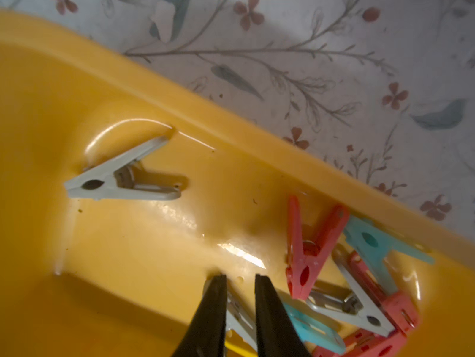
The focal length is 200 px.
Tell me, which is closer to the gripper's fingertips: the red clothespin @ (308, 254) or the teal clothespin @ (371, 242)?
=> The red clothespin.
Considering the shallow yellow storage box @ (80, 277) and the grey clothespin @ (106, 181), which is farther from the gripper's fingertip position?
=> The shallow yellow storage box.
